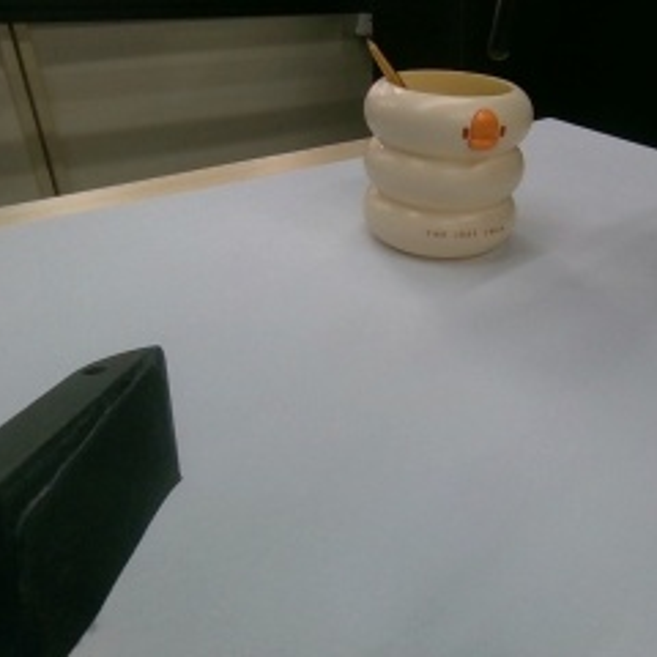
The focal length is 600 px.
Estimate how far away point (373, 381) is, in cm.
27.3
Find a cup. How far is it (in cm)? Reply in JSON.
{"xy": [447, 121], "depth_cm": 32.8}
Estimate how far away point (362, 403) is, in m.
0.260
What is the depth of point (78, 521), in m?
0.067
